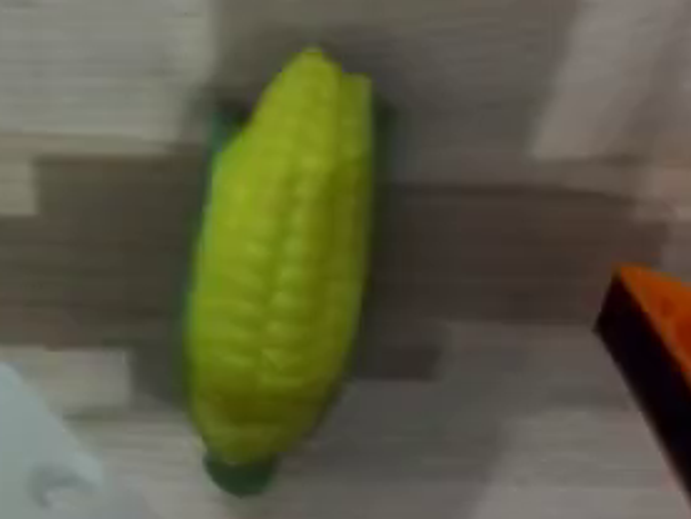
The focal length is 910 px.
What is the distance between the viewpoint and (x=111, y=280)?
0.632 feet

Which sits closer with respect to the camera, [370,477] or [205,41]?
[205,41]

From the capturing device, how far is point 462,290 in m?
0.211

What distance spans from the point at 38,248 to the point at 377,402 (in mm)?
90

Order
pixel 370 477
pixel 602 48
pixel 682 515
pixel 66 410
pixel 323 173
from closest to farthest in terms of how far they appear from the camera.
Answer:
pixel 323 173, pixel 602 48, pixel 66 410, pixel 370 477, pixel 682 515

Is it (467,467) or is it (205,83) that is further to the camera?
(467,467)

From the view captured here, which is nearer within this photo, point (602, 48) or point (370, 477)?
point (602, 48)

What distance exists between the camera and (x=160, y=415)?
0.704 feet

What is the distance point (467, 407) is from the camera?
23.0 cm

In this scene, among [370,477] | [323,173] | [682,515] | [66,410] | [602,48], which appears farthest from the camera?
[682,515]

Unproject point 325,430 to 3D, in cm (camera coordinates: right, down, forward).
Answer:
(-0.5, 4.2, 22.6)

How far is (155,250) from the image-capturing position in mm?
191

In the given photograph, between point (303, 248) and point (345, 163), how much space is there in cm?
1.7

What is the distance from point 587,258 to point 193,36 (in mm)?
100

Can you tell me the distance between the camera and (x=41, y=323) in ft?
0.640

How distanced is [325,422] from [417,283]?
0.043 meters

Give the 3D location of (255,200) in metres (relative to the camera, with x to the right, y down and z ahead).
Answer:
(-0.016, -0.010, 0.160)

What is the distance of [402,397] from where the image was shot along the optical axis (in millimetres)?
225

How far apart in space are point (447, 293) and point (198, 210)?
6.0cm

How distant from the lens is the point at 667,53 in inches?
7.50

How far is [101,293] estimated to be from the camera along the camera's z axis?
0.194 metres

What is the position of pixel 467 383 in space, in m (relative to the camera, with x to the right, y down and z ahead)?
(0.028, 0.029, 0.226)
